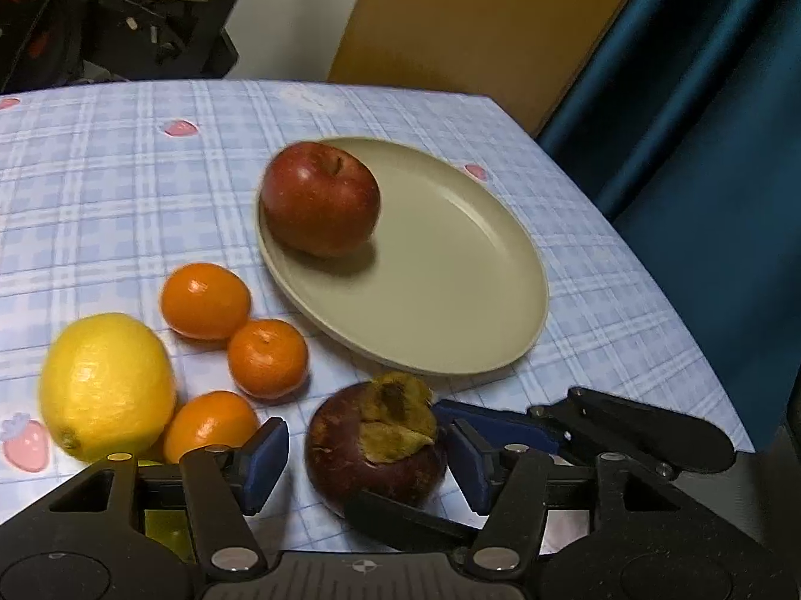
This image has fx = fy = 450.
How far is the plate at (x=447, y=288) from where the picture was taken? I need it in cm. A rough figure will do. 29 centimeters
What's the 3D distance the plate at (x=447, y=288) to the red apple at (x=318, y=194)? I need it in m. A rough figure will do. 0.11 meters
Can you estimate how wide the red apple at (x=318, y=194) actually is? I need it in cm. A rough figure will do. 7 centimeters
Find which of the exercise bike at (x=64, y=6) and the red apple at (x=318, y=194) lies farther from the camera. the exercise bike
